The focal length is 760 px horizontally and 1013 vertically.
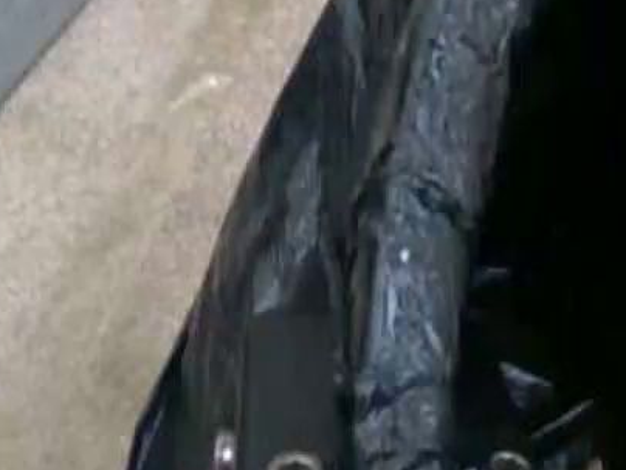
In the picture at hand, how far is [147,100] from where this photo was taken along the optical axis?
56.9cm

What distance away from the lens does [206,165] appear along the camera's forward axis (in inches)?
21.42

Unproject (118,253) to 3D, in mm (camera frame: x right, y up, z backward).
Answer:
(-130, -10, -501)

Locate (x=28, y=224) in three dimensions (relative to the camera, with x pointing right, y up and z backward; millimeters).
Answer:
(-192, 5, -503)

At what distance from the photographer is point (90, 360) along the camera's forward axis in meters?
0.461

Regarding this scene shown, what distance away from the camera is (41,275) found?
0.486 m

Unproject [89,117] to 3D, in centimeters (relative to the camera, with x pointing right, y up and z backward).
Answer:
(-16.4, 6.5, -55.4)

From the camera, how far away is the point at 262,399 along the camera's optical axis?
0.105 m

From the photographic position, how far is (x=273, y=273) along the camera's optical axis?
137 mm

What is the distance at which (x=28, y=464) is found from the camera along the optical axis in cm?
42.3

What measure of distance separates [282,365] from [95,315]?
0.391m

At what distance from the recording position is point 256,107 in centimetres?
57.7

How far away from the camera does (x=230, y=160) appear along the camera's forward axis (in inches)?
21.68
